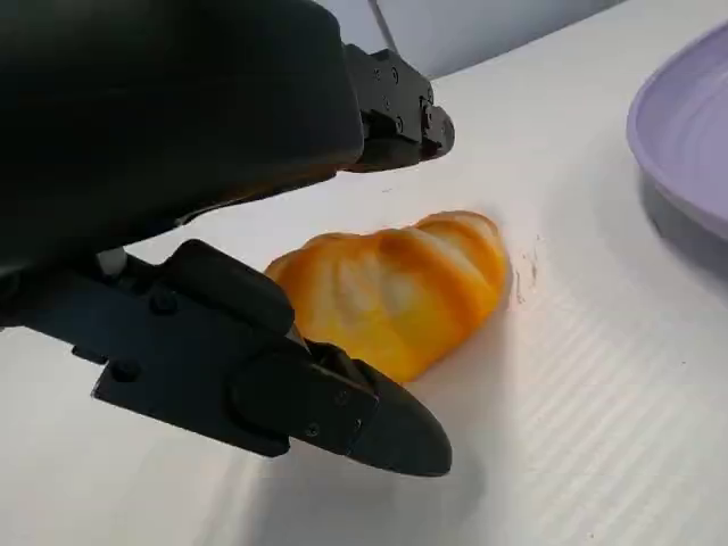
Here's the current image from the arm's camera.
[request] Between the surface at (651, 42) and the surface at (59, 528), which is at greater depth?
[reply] The surface at (651, 42).
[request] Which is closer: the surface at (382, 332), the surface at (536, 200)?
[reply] The surface at (382, 332).
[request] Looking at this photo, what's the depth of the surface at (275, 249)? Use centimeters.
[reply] 29.6 cm.
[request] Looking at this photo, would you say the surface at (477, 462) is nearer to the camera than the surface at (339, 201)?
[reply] Yes.
